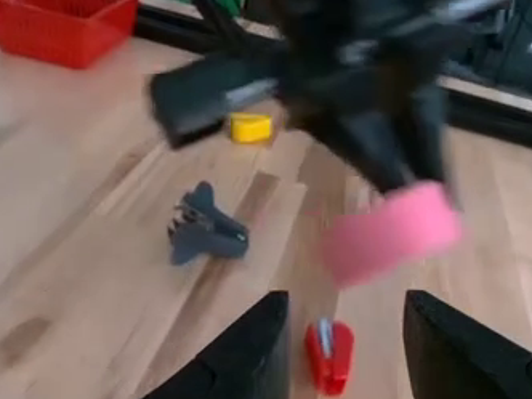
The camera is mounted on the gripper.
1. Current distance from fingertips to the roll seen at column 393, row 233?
Distance is 8 centimeters.
